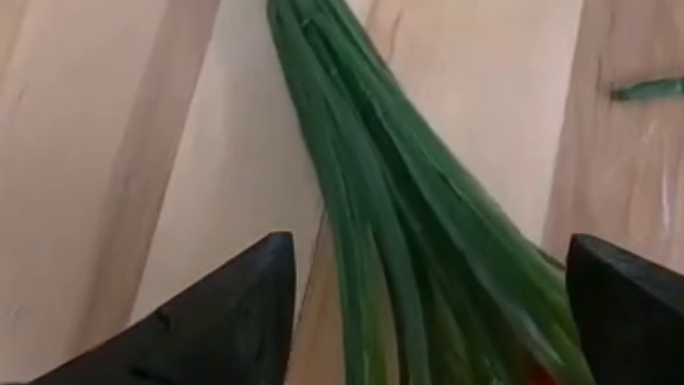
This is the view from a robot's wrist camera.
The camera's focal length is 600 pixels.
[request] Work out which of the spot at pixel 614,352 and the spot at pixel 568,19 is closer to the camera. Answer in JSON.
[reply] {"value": "spot at pixel 614,352"}
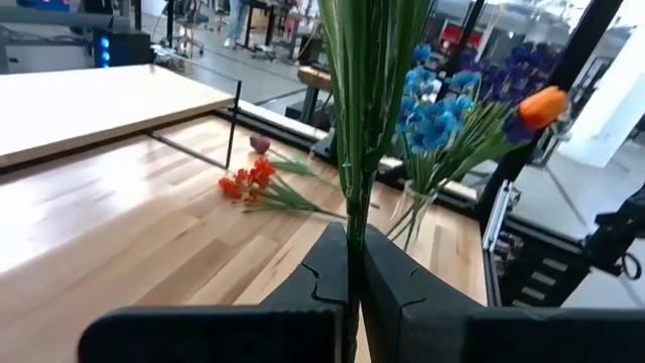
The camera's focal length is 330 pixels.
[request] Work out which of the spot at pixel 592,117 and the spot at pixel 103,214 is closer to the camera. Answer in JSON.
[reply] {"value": "spot at pixel 103,214"}
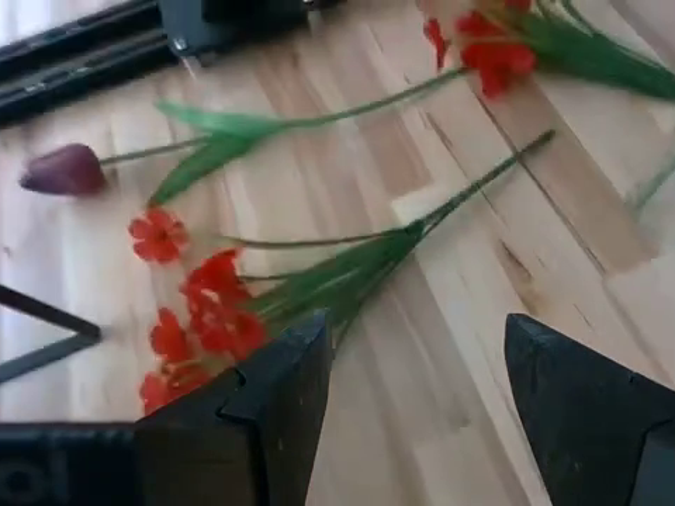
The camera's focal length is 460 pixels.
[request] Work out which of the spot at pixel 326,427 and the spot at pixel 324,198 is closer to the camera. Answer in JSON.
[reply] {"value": "spot at pixel 326,427"}
